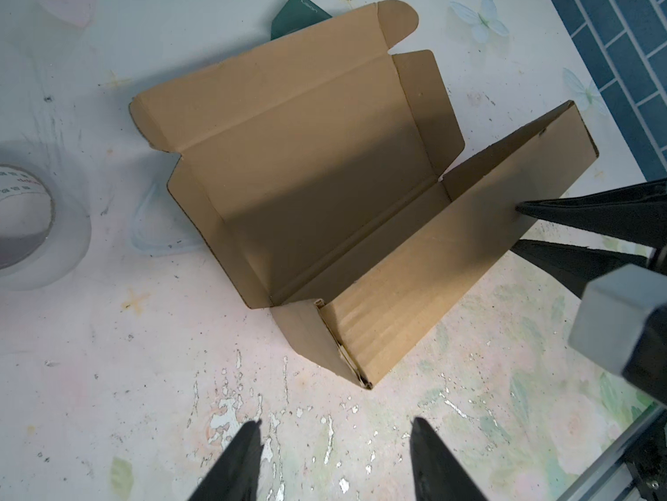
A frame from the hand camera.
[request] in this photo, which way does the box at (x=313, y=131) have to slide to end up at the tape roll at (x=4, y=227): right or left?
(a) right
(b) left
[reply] (b) left
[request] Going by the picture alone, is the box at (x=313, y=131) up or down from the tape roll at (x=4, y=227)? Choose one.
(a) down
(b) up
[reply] (b) up
